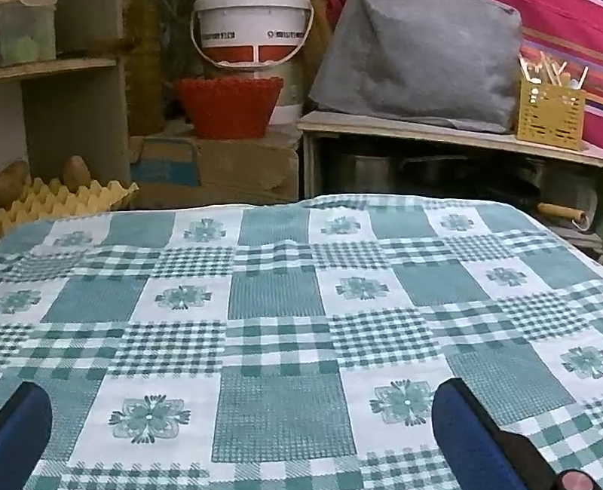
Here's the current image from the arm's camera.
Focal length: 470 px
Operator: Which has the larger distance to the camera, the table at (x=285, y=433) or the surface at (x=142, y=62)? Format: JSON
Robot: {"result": "surface at (x=142, y=62)"}
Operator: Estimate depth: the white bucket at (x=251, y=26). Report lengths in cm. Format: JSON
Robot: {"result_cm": 102}
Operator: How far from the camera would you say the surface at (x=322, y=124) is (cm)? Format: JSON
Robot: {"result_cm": 93}
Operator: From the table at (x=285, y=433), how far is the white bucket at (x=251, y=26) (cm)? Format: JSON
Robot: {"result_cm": 100}
